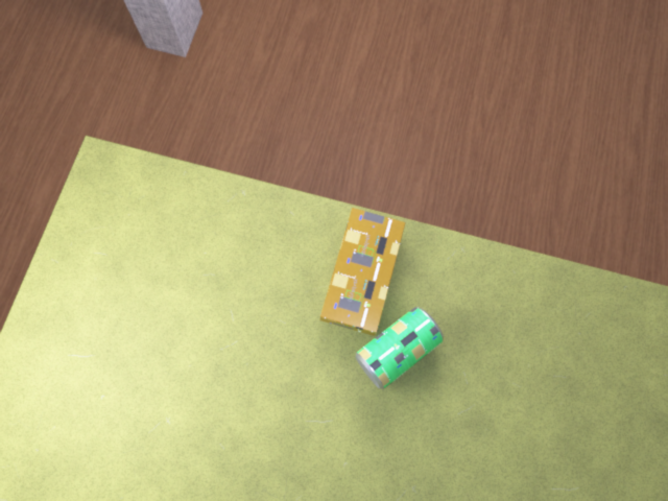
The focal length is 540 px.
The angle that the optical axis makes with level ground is 75°.
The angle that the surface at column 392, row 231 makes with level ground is 0°.
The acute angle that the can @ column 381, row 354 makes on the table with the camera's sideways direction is 37°.
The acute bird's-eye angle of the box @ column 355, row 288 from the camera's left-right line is 74°.
